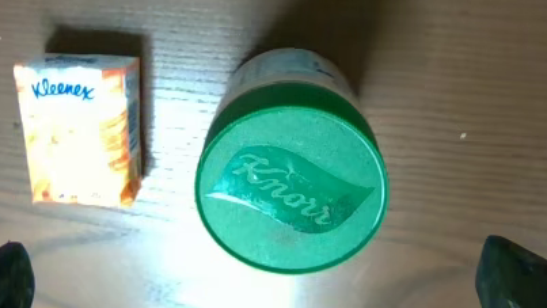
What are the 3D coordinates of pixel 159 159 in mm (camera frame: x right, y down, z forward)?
(-63, 3, 239)

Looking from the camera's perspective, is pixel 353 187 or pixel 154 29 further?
pixel 154 29

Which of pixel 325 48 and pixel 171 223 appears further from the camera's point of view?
pixel 171 223

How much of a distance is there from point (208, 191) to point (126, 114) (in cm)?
7.8

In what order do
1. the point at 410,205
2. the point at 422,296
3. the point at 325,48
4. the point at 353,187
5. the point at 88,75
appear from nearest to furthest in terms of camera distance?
the point at 353,187, the point at 88,75, the point at 325,48, the point at 410,205, the point at 422,296

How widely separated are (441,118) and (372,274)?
102mm

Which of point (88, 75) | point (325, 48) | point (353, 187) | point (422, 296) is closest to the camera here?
point (353, 187)

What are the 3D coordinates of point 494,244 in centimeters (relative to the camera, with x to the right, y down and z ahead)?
(4.6, 1.9, 9.6)

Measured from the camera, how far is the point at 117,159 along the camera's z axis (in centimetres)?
20.8

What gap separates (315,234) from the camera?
155 mm

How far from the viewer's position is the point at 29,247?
0.268 m

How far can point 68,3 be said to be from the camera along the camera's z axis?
0.669 ft

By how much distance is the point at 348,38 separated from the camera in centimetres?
20.9

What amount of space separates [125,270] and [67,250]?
0.124ft

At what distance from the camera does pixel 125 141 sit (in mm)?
208

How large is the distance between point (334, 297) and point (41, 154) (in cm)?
18.5

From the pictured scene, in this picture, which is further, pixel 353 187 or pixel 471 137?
pixel 471 137

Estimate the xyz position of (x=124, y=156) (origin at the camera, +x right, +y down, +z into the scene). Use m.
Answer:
(-0.073, 0.001, 0.211)

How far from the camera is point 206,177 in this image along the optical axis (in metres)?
0.148

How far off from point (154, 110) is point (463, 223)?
17.9 cm

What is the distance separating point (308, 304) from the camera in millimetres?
279

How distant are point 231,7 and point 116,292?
7.57 inches

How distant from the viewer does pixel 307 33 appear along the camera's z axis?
0.208m
